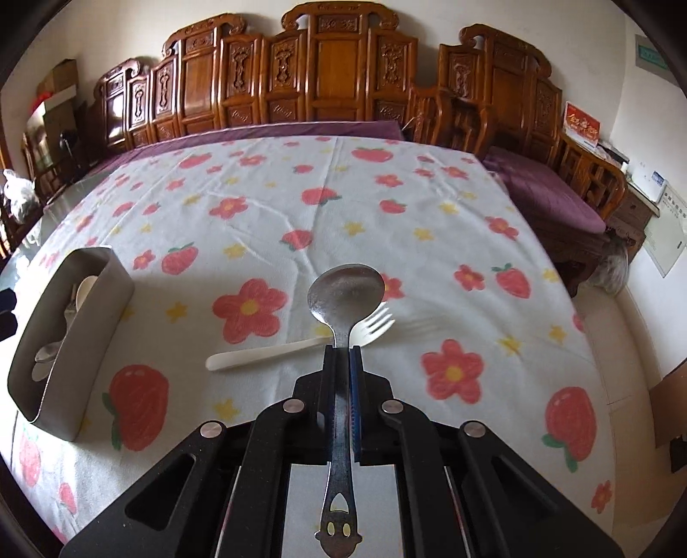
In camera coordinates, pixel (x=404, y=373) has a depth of 7 in.
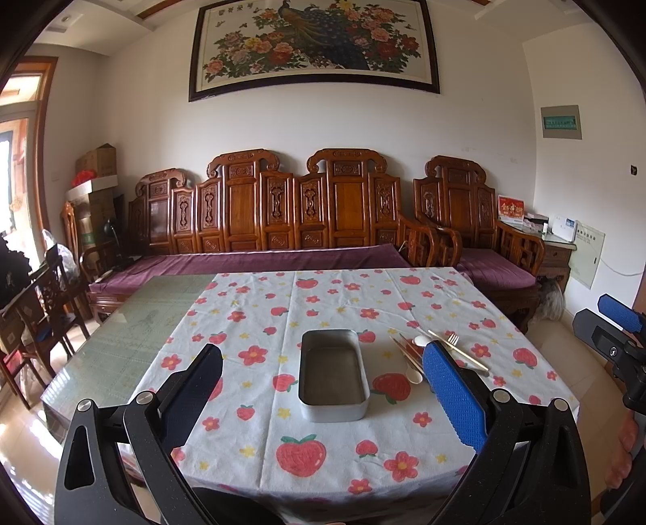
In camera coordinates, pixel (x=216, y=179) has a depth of 59 in.
